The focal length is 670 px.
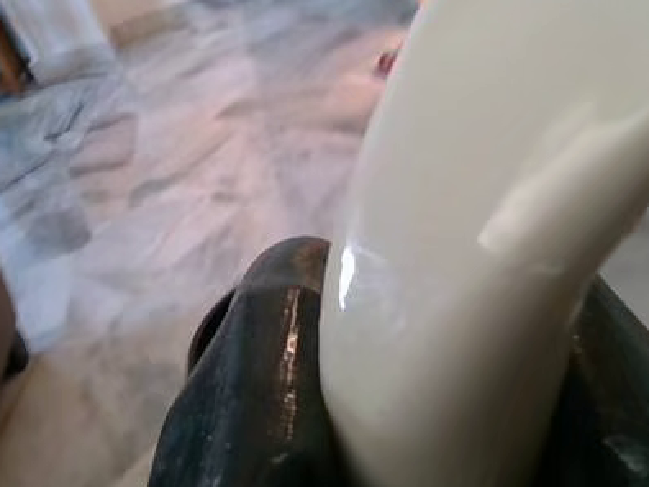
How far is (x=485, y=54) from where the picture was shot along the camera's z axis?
84 mm

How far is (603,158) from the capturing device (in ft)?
0.239

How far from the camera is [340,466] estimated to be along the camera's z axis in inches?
2.46

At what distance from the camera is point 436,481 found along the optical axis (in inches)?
2.33

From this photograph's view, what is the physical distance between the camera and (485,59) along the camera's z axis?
84mm

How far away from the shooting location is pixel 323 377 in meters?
0.065
